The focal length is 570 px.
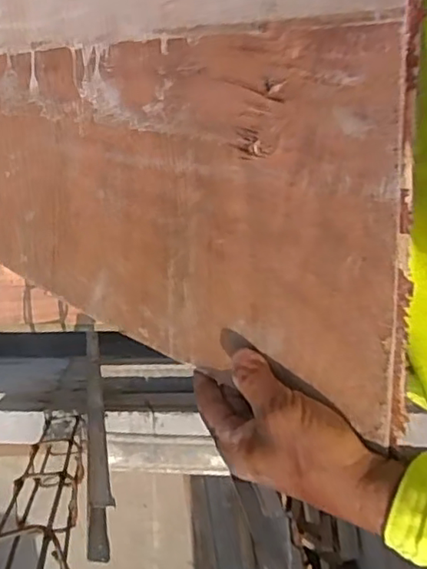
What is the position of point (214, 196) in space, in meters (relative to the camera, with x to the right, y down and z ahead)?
(-0.001, -0.064, 0.408)

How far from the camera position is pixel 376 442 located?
0.395 metres

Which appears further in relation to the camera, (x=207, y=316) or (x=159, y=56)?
(x=207, y=316)

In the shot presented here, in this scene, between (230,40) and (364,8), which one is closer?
(364,8)

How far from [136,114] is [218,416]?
0.767 feet

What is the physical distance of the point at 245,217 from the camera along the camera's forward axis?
0.397m

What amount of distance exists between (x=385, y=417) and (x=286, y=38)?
0.232m

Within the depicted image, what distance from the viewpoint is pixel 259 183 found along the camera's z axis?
1.241ft

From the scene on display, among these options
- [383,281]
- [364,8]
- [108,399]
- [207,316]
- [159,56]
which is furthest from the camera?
[108,399]

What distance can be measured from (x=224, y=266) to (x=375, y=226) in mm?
118

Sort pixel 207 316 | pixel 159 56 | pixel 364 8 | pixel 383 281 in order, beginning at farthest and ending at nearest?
pixel 207 316 → pixel 159 56 → pixel 383 281 → pixel 364 8

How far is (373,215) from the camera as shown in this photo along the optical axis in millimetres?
338

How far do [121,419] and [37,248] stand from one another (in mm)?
963

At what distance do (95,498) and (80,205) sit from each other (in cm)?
63.3

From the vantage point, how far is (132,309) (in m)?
0.501

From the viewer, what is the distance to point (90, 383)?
4.757 ft

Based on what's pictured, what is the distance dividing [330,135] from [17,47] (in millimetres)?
382

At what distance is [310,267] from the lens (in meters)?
0.378

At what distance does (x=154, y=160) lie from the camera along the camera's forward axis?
43.5 cm

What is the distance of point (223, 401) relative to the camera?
45.0cm

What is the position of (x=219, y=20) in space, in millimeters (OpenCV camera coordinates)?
(4, -175, 361)

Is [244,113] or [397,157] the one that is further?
[244,113]

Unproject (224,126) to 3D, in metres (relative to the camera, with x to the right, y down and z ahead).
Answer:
(0.007, -0.108, 0.383)
